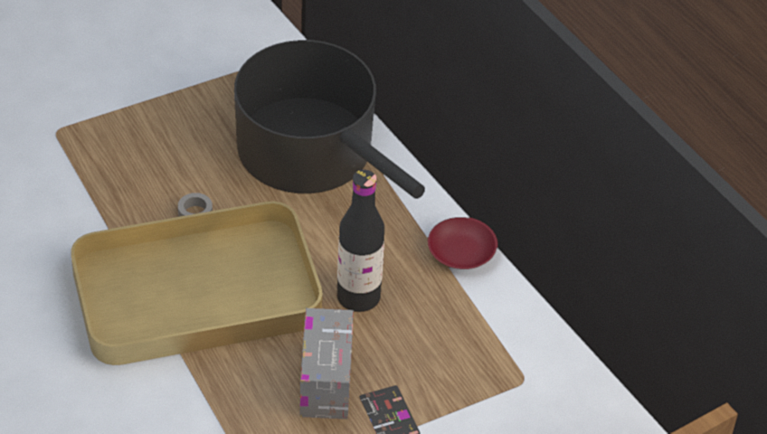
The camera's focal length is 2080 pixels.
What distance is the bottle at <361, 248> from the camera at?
approx. 2.71m
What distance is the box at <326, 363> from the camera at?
approx. 2.65m
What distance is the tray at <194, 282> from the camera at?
approx. 2.83m
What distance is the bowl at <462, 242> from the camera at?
approx. 2.90m
